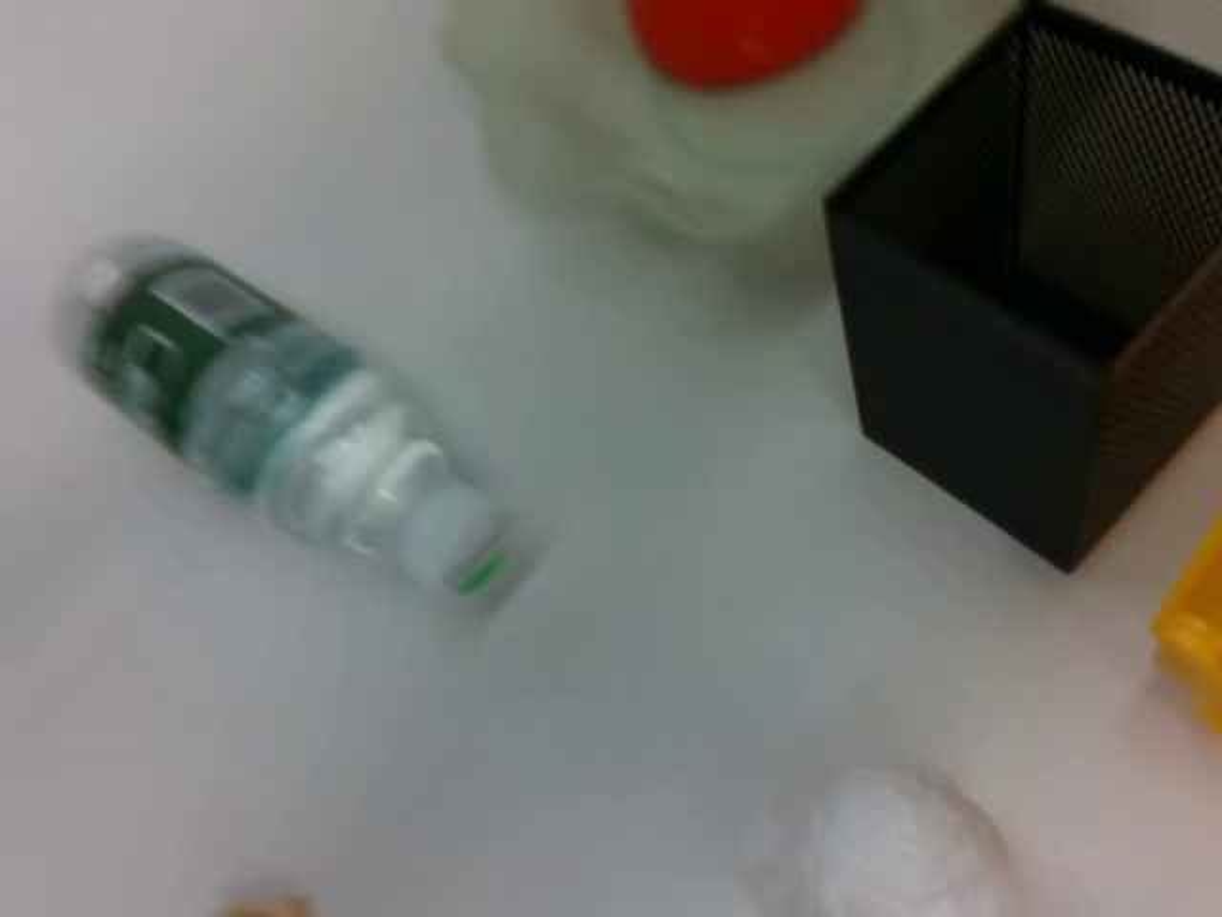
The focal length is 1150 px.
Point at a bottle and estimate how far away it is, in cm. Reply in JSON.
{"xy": [287, 430], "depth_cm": 33.5}
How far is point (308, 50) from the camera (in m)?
0.499
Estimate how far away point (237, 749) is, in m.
0.348
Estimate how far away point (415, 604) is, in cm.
35.6
